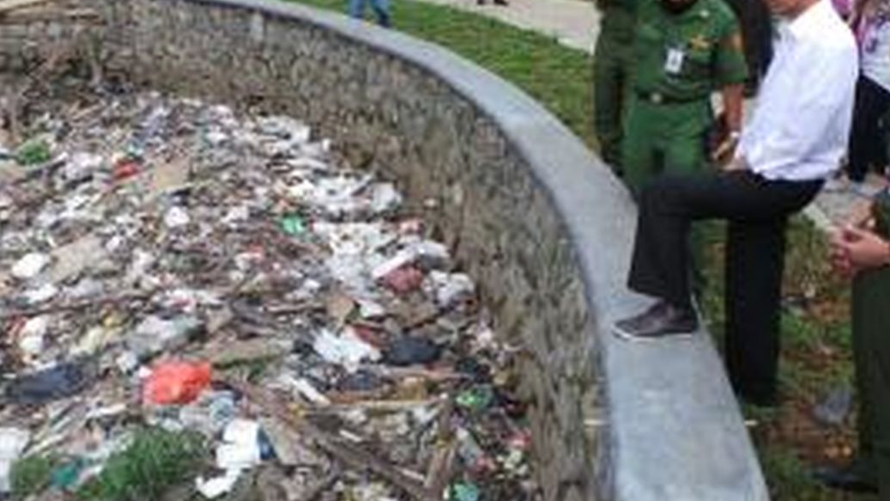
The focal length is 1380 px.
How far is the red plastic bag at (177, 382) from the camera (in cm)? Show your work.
Endpoints: (143, 381), (211, 381)
Actual span: about 35.6 cm
Apparent span = 211 - 143 = 68 px
Distance = focal length * actual span / apparent span = 1380 * 35.6 / 68 = 722.5 cm
